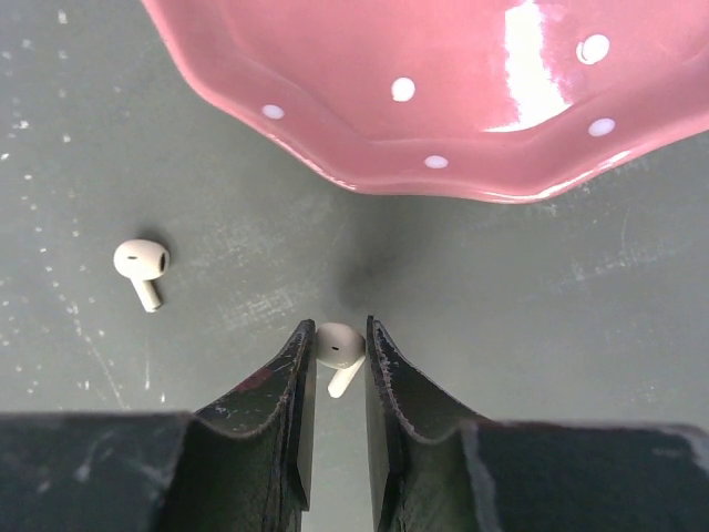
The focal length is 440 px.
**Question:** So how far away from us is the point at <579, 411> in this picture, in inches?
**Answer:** 6.4

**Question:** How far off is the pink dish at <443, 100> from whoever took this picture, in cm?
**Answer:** 12.4

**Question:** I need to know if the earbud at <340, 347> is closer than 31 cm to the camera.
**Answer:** yes

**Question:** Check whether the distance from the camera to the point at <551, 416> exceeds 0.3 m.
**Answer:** no

